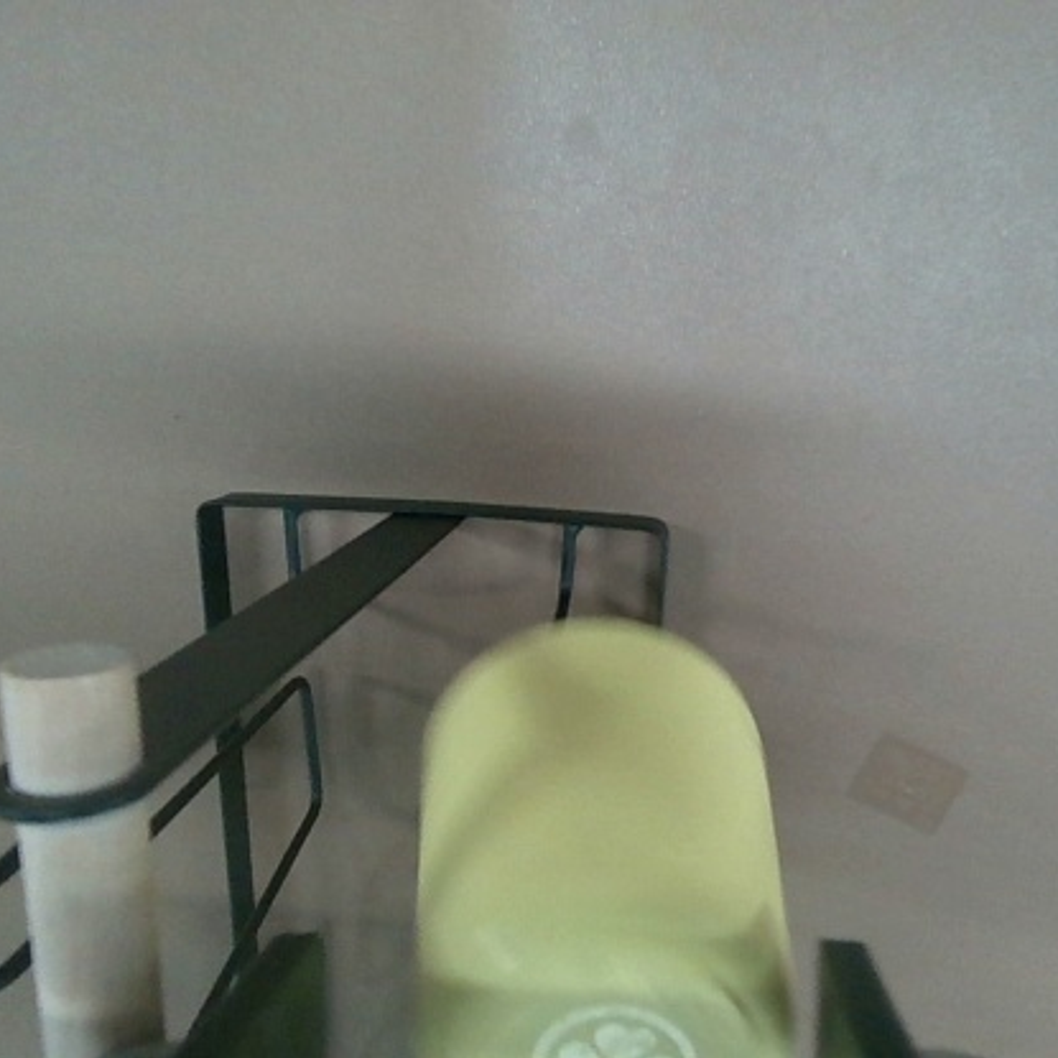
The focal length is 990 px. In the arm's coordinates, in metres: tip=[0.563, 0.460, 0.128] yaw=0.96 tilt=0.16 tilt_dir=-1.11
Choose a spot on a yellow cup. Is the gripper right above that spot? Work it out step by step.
Yellow cup: at (600, 929)
Where the gripper would land: (578, 974)
Error right in the picture: about 0.005 m
Error up in the picture: about 0.017 m
Picture right, in the arm's axes = (cos(yaw), sin(yaw)) = (cos(0.96), sin(0.96)) = (0.574, 0.819)
Picture up, in the arm's axes = (-sin(yaw), cos(yaw)) = (-0.819, 0.574)
Move = error right * picture right + error up * picture up = 0.005 * (0.574, 0.819) + 0.017 * (-0.819, 0.574) = (-0.011, 0.014) m
Target = tip + move = (0.563, 0.460) + (-0.011, 0.014) = (0.552, 0.474) m
Distance to move = sqrt((-0.011)^2 + 0.014^2) = 0.018 m
Lined up (within 0.02 m)? 0.018 < 0.02, so yes
